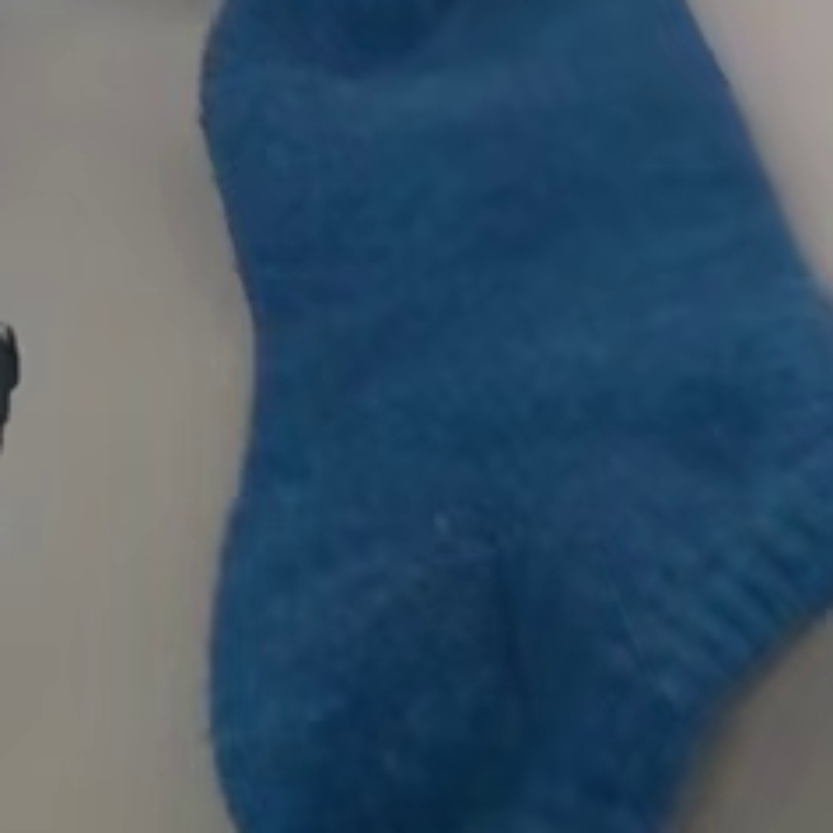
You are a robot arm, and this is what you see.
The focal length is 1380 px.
[request] For a 0.12 metres opening, is the sock narrow enough? (yes/no)
[reply] Yes.
[request] Find the distance between the sock and the camera. Use a full sentence.
[reply] The camera depth at the sock is 0.178 metres.
